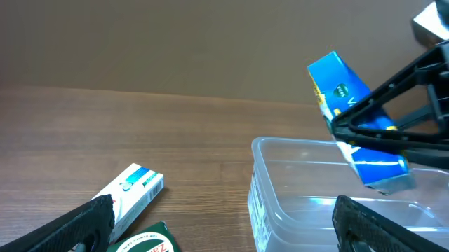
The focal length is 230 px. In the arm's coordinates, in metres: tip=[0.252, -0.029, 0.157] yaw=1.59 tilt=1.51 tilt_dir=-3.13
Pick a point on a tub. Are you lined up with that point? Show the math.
Tub: pixel (295, 199)
Where the gripper would land if it went straight down: below the picture
Offset right in the picture ≈ 0.126 m
Offset up in the picture ≈ 0.171 m
Picture right, in the arm's axes = (cos(yaw), sin(yaw)) = (cos(1.59), sin(1.59)) = (-0.019, 1.000)
Picture up, in the arm's axes = (-sin(yaw), cos(yaw)) = (-1.000, -0.019)
Move = offset right × picture right + offset up × picture up = 0.126 × (-0.019, 1.000) + 0.171 × (-1.000, -0.019) = (-0.173, 0.123) m
New position = tip + move = (0.252, -0.029) + (-0.173, 0.123) = (0.079, 0.094) m
Length of the move = √((-0.173)² + 0.123²) = 0.212 m
Lined up (within 0.02 m)? 0.212 ≥ 0.02, so no
